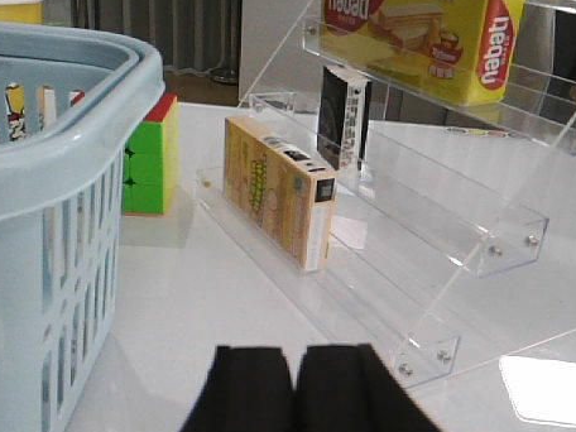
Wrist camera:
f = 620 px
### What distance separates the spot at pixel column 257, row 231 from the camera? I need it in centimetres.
54.7

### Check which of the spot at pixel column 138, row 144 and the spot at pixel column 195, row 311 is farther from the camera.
spot at pixel column 138, row 144

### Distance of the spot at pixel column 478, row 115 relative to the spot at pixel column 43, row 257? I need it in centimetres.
31.9

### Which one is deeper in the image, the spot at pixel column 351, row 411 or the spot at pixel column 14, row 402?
spot at pixel column 14, row 402

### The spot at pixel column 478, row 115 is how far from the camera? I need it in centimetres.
44.7

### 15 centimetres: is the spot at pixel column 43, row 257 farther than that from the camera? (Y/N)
Y

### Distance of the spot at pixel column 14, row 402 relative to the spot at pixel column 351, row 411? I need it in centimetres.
20.6

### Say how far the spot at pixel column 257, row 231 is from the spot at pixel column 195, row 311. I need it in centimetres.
12.3

